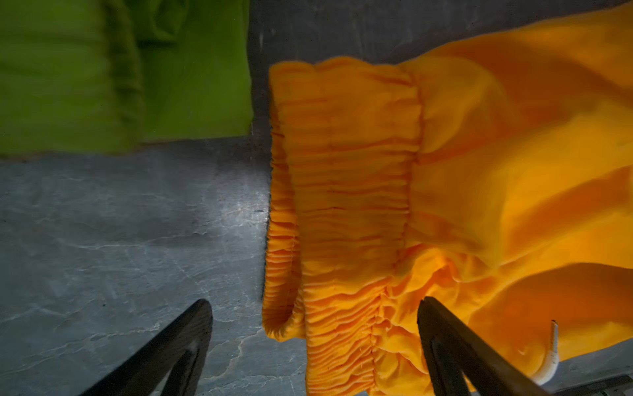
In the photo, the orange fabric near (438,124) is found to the right of the gripper.
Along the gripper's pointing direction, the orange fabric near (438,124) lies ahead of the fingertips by 0.006 m.
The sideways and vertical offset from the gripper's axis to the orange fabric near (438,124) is 0.038 m right and 0.074 m up.
